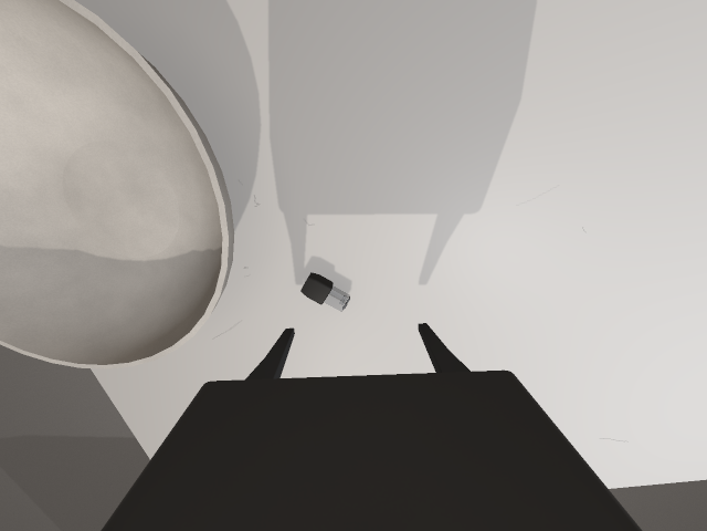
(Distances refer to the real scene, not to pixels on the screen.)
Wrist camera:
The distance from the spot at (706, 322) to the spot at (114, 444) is 2.24 m.
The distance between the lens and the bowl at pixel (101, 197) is 0.16 m.
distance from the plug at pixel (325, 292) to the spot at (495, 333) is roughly 0.13 m
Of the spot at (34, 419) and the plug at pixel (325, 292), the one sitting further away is the spot at (34, 419).
